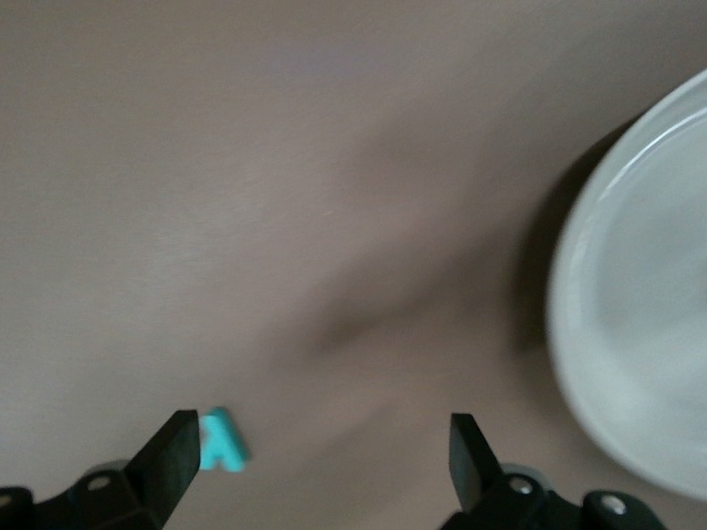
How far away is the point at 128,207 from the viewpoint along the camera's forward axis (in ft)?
0.676

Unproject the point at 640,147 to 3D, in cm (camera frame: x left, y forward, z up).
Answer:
(-11.7, 17.4, 4.9)

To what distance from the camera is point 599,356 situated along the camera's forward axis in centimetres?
19.7

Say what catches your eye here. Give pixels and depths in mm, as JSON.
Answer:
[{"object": "beige plate", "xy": [652, 332], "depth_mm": 198}]

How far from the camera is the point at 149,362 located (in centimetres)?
22.2

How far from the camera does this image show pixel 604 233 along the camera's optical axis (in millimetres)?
189

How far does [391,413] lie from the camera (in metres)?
0.220

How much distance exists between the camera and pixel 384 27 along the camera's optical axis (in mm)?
183

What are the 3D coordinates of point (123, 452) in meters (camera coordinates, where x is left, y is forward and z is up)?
(0.129, 0.235, -0.103)

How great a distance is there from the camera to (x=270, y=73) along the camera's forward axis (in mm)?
190

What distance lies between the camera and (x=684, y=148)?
180 millimetres

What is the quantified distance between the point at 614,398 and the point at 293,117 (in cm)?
19.7

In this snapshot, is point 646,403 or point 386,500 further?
point 386,500

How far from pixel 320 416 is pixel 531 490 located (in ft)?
0.454

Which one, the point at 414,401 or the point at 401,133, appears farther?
the point at 414,401

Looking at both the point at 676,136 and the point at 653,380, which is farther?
the point at 653,380

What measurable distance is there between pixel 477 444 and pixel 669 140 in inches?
5.97

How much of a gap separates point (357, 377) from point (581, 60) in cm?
17.7
